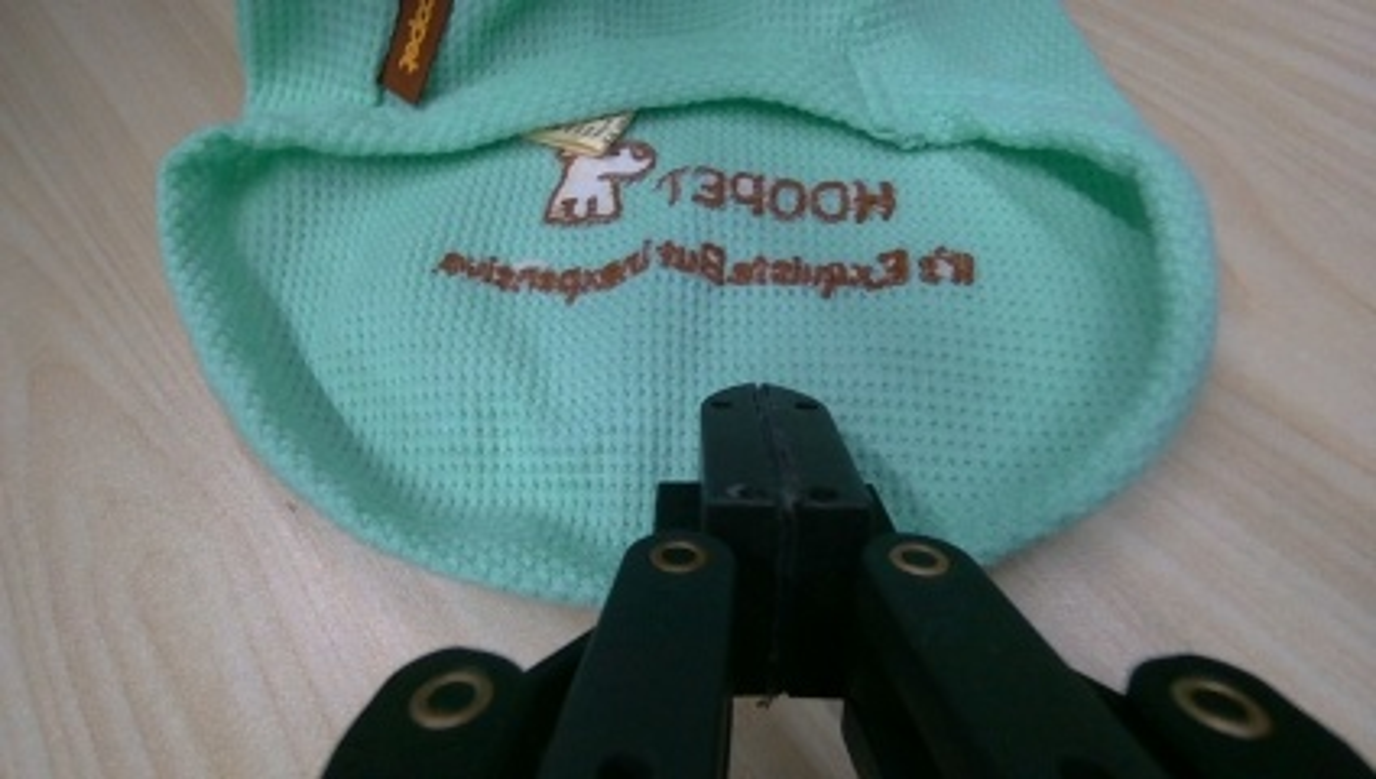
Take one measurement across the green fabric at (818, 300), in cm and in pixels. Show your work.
Real size ≈ 15.5 cm
Edges: (180, 300), (1212, 300)
Size in pixels = 1212 - 180 = 1032 px
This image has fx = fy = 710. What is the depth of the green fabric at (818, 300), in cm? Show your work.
Depth = focal length × real size / size in pixels = 710 × 15.5 / 1032 = 10.7 cm
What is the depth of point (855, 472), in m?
0.078
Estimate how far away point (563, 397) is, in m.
0.101
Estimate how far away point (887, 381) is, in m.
0.099
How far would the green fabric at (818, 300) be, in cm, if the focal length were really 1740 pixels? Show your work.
Depth = focal length × real size / size in pixels = 1740 × 15.5 / 1032 = 26.1 cm
